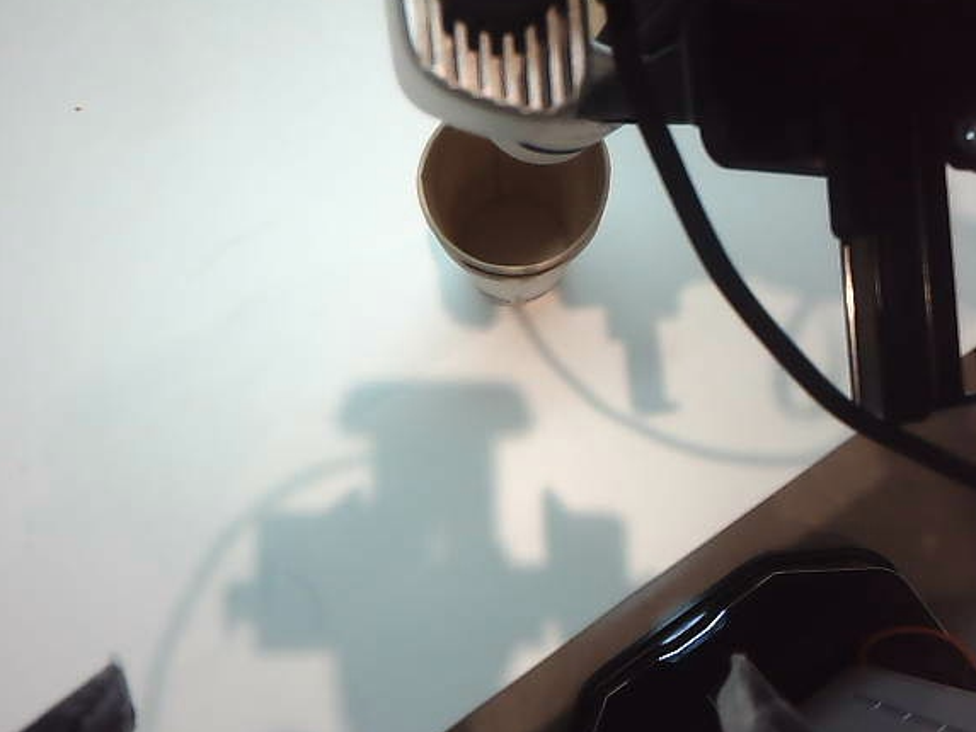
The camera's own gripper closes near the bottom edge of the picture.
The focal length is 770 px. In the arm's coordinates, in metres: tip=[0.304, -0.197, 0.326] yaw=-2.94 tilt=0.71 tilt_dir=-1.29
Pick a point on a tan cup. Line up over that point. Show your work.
Tan cup: pixel (510, 218)
Spot straight below the gripper: (518, 580)
Offset right in the image ≈ -0.006 m
Offset up in the image ≈ 0.181 m
Image right, in the arm's axes = (cos(yaw), sin(yaw)) = (cos(-2.94), sin(-2.94)) = (-0.980, -0.200)
Image up, in the arm's axes = (-sin(yaw), cos(yaw)) = (0.200, -0.980)
Move = offset right × image right + offset up × image up = -0.006 × (-0.980, -0.200) + 0.181 × (0.200, -0.980) = (0.042, -0.176) m
Target = tip + move = (0.304, -0.197) + (0.042, -0.176) = (0.346, -0.373) m
Length of the move = √(0.042² + (-0.176)²) = 0.181 m
Lined up already (within 0.02 m)? 0.181 ≥ 0.02, so no
